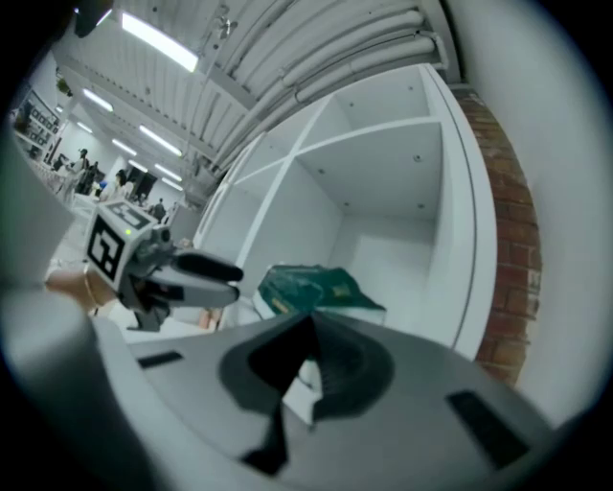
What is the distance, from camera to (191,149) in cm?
268.7

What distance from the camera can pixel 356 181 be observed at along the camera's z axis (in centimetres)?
27.6

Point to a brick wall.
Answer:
[512, 278]

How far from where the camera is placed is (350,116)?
0.381 m

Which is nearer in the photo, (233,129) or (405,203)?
(405,203)

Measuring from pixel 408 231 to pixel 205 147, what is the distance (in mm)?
3870

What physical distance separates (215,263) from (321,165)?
0.260 metres

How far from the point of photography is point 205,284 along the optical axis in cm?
13.3

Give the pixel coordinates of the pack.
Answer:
(306, 286)

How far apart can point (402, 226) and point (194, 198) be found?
399.8 cm

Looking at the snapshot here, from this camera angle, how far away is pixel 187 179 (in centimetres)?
420.6

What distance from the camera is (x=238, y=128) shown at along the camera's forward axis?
4.289 ft

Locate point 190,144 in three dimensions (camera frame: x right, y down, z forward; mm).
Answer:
(-2535, -2070, 2185)

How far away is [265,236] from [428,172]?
29.4 centimetres

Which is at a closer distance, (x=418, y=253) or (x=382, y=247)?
(x=418, y=253)

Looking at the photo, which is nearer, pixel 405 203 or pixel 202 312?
pixel 405 203

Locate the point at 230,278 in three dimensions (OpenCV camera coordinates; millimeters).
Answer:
(-116, 54, 193)

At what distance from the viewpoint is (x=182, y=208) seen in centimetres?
204.4

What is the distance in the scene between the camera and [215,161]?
7.289 ft
